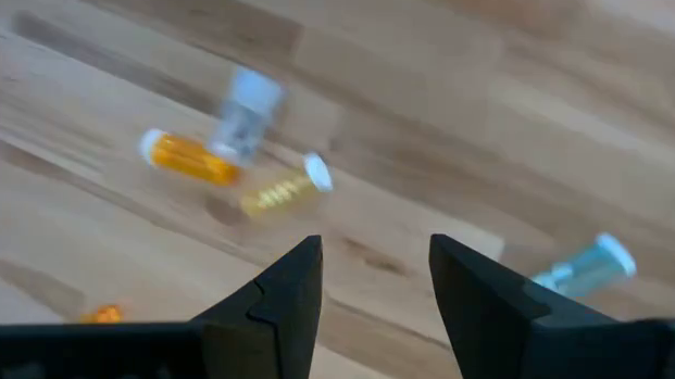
The spot at pixel (325, 159) sits 25.9 cm from the camera.
From where the picture was taken, the spot at pixel (37, 272) is about 31.1 cm away.
The actual distance between the spot at pixel (325, 159) and the spot at pixel (149, 263) is close to 16.8 cm.
In the depth comparison of the spot at pixel (149, 263) and the spot at pixel (637, 250), the closer one is the spot at pixel (637, 250).
